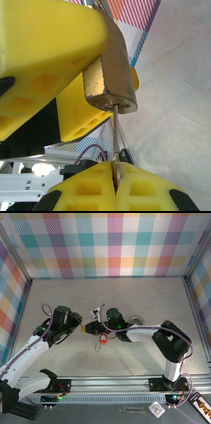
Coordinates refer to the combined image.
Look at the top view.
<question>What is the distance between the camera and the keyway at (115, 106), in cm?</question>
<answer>8.1 cm.</answer>
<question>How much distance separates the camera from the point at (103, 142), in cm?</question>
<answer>63.8 cm.</answer>
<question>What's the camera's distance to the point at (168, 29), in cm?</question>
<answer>36.9 cm.</answer>
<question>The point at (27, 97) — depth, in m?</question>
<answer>0.062 m.</answer>
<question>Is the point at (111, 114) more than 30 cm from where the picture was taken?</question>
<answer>No.</answer>
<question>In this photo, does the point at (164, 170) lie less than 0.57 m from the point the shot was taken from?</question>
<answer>Yes.</answer>
